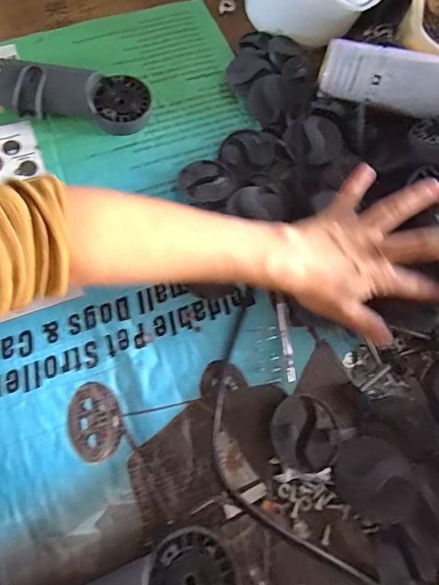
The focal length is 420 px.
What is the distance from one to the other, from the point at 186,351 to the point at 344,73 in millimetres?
328

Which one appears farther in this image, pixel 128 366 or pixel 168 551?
pixel 128 366

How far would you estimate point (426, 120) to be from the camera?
433mm

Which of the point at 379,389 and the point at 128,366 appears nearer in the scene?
the point at 128,366

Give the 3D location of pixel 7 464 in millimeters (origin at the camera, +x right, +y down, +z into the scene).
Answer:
(-169, 131, 347)

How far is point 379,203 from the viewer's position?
0.384m

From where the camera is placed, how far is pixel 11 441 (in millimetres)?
349

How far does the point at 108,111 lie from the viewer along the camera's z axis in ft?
1.333

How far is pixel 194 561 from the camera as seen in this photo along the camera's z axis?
14.00 inches

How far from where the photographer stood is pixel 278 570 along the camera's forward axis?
379 millimetres

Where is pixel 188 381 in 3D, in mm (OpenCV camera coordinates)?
(-31, 72, 392)

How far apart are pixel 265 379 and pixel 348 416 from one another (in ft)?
0.246

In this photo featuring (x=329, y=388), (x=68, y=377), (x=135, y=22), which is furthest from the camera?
(x=135, y=22)

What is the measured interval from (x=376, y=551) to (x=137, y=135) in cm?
41.6

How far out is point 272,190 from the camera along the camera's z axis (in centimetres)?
41.7

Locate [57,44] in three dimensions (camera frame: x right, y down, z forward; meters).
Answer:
(-0.195, -0.301, 0.445)

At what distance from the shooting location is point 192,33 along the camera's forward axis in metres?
0.479

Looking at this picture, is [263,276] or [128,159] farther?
[128,159]

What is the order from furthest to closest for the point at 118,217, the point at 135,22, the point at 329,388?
the point at 135,22 > the point at 329,388 > the point at 118,217

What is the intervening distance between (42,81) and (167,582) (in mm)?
444

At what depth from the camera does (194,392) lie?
0.392 meters

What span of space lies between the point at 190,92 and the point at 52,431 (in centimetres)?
37.6

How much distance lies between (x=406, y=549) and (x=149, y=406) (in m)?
0.215
